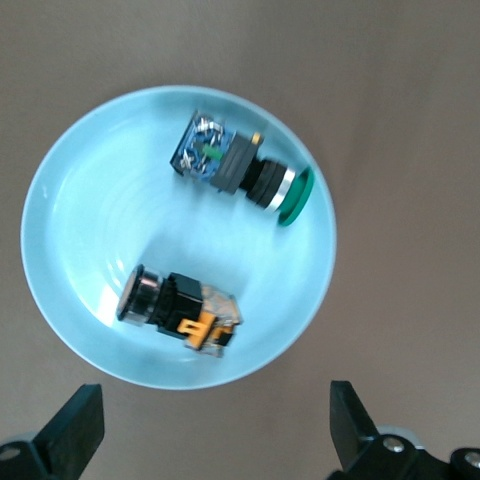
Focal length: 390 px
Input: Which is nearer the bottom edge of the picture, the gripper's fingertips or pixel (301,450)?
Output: pixel (301,450)
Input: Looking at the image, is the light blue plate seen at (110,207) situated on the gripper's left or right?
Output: left
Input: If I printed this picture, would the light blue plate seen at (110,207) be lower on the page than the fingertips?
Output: no
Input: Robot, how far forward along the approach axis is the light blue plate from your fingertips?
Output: 8.0 centimetres
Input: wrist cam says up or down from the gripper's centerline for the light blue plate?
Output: up
